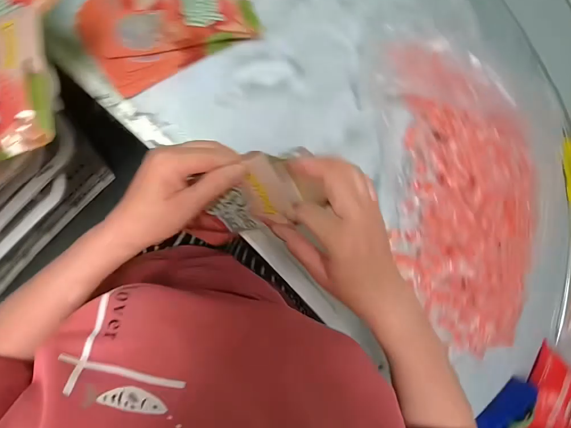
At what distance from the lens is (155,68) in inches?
17.26

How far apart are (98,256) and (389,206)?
45.3 cm

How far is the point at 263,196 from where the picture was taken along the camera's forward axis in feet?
1.016

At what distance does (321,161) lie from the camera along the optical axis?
0.967 ft

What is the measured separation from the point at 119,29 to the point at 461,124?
56.9 cm

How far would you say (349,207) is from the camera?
0.283m

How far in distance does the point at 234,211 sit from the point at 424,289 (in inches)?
14.92

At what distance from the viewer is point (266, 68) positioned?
50.3 cm

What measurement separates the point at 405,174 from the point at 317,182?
1.161 feet

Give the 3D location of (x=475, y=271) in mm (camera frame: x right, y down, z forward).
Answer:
(360, 90, 577)

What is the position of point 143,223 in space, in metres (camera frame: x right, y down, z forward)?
(-0.114, 0.006, 0.269)

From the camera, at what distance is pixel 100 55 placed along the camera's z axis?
1.334 ft

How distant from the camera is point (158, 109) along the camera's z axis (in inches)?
17.51

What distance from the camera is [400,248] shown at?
56.9cm

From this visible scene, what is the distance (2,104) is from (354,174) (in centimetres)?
31.2

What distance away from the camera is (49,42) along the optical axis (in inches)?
15.07

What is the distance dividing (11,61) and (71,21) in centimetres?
23.1

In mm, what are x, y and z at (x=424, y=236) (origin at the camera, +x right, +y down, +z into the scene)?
(244, 30, 573)
